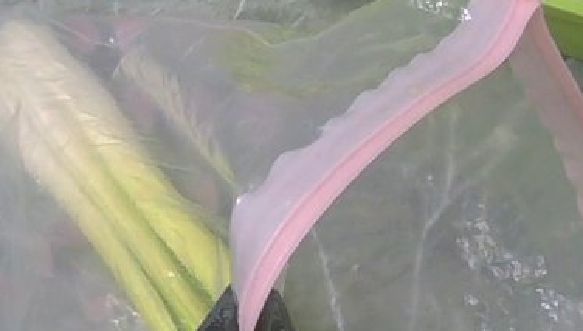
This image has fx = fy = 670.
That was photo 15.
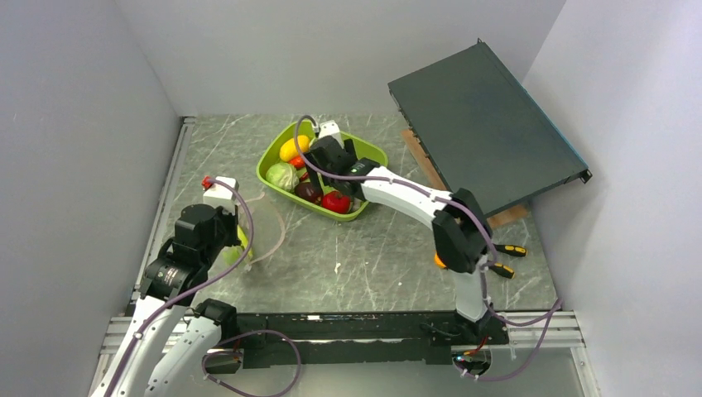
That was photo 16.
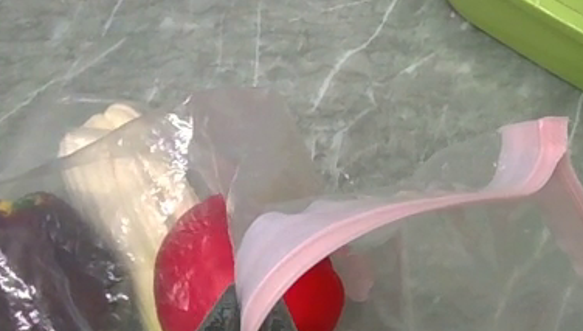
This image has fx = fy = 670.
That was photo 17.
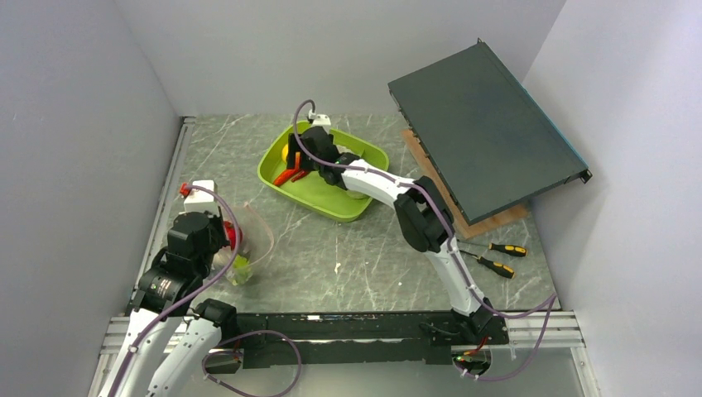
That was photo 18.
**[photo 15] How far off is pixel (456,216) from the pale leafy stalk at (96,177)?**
~7.2 inches

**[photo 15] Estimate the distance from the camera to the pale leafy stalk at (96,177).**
12.9 inches.

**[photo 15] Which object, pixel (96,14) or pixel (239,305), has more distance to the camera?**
Pixel (96,14) sits farther back.

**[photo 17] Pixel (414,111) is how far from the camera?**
Looks like 15.4 inches.

